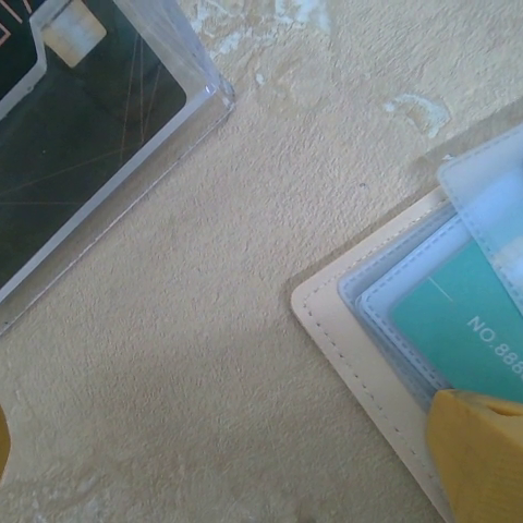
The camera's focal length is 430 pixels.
offset from gripper axis to the black VIP card seen at (90, 113) ... Left 2.9 cm and up 5.9 cm.
lateral correction for the green card seen at (459, 316) ... Right.
the green card seen at (459, 316) approach-axis distance ahead of gripper ... 0.8 cm.
TCP vertical move in camera frame for the green card seen at (459, 316) ... Up.
